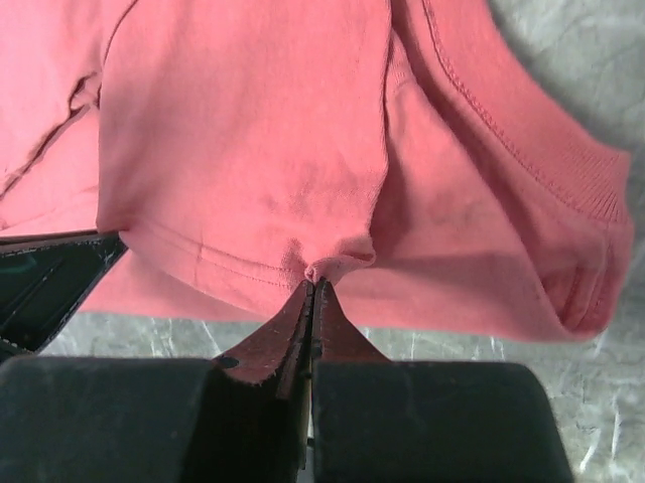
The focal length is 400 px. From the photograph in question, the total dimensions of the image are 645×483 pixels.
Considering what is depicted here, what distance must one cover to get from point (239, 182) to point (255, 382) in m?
0.155

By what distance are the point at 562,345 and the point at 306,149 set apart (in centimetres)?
12.2

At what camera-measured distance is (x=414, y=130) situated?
133 millimetres

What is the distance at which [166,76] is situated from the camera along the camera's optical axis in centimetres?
18.9

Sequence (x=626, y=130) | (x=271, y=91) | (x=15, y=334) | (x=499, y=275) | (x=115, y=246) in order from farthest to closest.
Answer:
1. (x=115, y=246)
2. (x=15, y=334)
3. (x=271, y=91)
4. (x=499, y=275)
5. (x=626, y=130)

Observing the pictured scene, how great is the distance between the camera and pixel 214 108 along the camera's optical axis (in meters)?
0.182

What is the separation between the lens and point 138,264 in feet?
0.994

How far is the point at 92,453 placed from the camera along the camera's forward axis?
2.9 cm

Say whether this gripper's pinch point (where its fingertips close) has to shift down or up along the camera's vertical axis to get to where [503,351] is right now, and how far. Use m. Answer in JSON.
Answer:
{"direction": "down", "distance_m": 0.026}

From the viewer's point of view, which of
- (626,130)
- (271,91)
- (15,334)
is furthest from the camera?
(15,334)

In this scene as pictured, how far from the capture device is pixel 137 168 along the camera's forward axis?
21.9 centimetres

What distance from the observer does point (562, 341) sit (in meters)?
0.128

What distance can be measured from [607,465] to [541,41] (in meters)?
0.153

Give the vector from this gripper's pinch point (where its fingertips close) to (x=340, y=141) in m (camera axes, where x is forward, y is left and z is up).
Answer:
(0.004, -0.009, 0.056)

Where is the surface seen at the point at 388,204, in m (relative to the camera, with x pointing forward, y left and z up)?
(0.150, -0.022, 0.013)

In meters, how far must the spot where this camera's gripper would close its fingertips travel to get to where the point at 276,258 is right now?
0.044

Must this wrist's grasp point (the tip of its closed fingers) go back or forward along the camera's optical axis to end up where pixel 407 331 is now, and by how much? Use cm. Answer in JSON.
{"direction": "forward", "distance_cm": 3.0}

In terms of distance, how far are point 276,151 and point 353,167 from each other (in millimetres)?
38

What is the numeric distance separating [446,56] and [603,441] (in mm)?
149

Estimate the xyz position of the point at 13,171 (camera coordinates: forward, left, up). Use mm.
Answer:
(402, 326, 70)

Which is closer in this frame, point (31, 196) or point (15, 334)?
point (15, 334)

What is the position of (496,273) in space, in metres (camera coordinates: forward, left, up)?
(0.134, -0.056, -0.011)

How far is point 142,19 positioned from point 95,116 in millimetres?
108

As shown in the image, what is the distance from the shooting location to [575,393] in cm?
14.5

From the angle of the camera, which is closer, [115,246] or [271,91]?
[271,91]

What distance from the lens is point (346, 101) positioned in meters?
0.146
